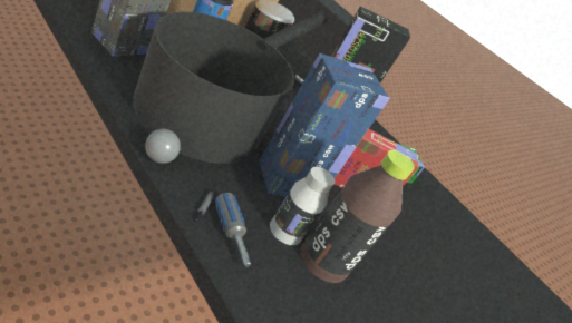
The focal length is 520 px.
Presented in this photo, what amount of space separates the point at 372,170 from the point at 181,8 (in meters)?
0.535

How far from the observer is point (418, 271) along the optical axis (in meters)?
0.718

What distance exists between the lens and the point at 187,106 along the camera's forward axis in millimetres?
632

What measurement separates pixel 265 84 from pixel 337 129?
182 millimetres

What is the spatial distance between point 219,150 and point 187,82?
106mm

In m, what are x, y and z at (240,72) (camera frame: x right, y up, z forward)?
(-0.071, 0.137, 0.806)

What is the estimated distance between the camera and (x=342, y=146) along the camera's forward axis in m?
0.666

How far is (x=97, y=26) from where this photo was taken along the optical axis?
78.2 cm

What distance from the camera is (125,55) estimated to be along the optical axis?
78.8 centimetres

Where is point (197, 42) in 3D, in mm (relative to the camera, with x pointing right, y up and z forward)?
(-132, 180, 777)

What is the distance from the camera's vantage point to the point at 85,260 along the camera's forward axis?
4.592ft

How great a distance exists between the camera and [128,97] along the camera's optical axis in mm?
714

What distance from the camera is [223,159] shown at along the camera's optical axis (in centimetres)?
69.4
